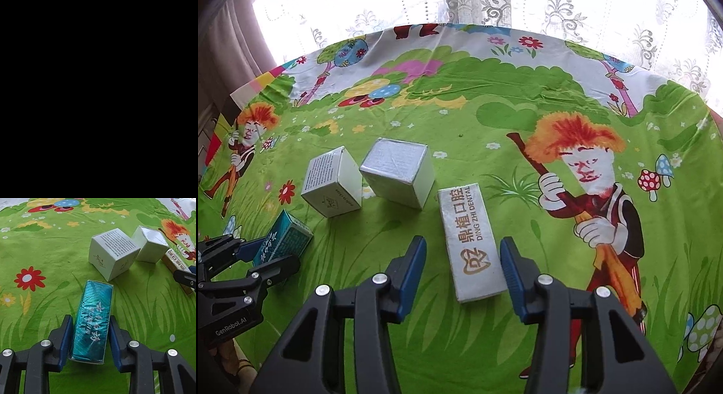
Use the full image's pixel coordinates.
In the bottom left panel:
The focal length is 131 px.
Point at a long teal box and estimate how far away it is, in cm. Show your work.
Position in the image: (93, 319)
Endpoints: (76, 319), (108, 325)
Size in pixels = √((108 − 76)² + (325 − 319)²) = 33 px
Real size ≈ 2.6 cm
Depth = focal length × real size ÷ size in pixels = 131 × 2.6 ÷ 33 = 10.3 cm
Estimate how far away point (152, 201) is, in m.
0.303
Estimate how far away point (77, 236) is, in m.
0.193
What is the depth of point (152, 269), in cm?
17.7
